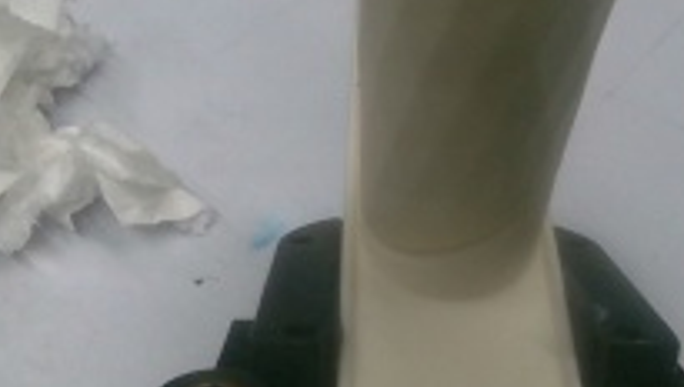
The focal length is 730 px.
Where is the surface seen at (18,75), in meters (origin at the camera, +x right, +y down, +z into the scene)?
(-0.098, -0.036, 0.229)

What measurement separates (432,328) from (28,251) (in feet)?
0.509

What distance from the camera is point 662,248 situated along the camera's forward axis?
0.656 ft

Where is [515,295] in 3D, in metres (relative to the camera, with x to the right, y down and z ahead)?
(0.022, 0.013, 0.090)

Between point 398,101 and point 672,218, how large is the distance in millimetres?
154

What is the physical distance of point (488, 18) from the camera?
7.3cm

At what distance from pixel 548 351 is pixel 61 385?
0.135 metres

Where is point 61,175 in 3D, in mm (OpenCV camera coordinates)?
(-76, -5, 201)

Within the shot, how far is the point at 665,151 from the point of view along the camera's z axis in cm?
22.6

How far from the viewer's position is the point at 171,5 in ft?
0.944

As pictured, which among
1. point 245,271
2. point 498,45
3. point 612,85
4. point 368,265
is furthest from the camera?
point 612,85

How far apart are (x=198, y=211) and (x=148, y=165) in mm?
21

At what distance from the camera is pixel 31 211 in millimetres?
201

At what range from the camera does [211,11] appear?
0.285 meters

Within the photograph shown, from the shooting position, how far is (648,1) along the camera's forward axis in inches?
11.09

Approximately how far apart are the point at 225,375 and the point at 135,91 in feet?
0.642

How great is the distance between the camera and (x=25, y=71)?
23.3 centimetres

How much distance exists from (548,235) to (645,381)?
0.029 metres

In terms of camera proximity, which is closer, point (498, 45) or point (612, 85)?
point (498, 45)

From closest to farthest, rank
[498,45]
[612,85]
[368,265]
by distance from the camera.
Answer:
[498,45]
[368,265]
[612,85]

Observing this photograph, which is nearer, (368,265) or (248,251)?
(368,265)

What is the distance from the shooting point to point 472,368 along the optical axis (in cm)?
8.2
